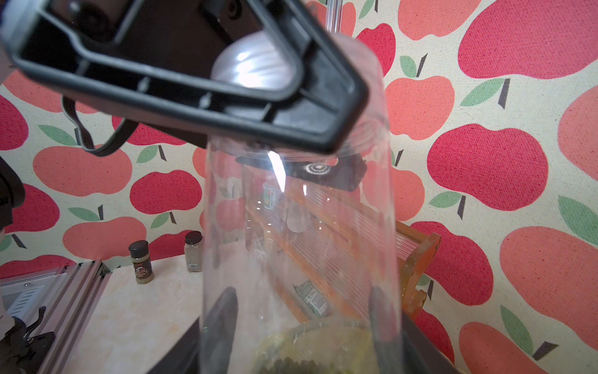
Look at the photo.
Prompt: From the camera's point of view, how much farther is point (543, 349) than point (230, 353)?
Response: About 28.2 cm.

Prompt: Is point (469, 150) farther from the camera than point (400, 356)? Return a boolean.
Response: True

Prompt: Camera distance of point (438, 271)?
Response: About 47.3 cm.

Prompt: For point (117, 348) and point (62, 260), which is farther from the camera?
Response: Point (62, 260).

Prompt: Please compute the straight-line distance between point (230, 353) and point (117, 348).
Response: About 58.4 cm.

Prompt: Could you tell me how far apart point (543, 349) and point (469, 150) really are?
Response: About 32.5 cm.

